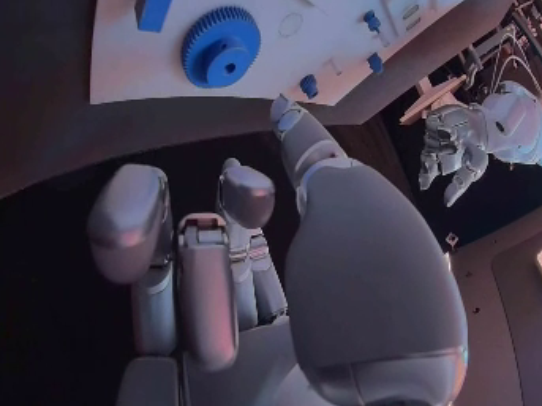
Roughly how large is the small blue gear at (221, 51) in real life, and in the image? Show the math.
True span: about 4.5 cm
Edges: (221, 8), (221, 86)
Span in the image = 86 - 8 = 78 px
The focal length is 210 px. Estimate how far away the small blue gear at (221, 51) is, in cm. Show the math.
Depth = focal length * true span / span in the image = 210 * 4.5 / 78 = 12.1 cm
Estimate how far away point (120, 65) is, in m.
0.101
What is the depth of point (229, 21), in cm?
11.3
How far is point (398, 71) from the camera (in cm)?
42.4
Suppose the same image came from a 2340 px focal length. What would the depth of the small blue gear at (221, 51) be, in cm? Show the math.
Depth = focal length * true span / span in the image = 2340 * 4.5 / 78 = 135.0 cm
